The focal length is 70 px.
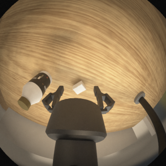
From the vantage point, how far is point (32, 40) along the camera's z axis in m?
0.13

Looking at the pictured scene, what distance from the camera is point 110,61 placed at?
0.616 ft

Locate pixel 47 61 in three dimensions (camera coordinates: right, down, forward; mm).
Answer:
(-108, -66, 173)

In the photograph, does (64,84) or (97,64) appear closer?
(97,64)

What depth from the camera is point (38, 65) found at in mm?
175

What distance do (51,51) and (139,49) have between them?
318mm

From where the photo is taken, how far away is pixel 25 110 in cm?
29.2

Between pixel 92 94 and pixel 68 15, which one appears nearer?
pixel 68 15

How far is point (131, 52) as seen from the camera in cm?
17.1

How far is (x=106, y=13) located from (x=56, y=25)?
0.16 metres

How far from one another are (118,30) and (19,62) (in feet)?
1.20

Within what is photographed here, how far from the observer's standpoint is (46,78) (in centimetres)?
16.7

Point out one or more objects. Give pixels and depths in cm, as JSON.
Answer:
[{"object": "block", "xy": [79, 87], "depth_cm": 19.9}, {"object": "bottle", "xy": [34, 90], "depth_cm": 11.3}]

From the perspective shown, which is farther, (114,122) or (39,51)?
(114,122)

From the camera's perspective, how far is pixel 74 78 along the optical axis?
0.21 meters

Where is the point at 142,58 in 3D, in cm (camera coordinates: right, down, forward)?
(25.7, -10.6, 18.0)

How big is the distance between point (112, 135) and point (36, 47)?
0.99 m

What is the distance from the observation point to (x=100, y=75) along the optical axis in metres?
0.21
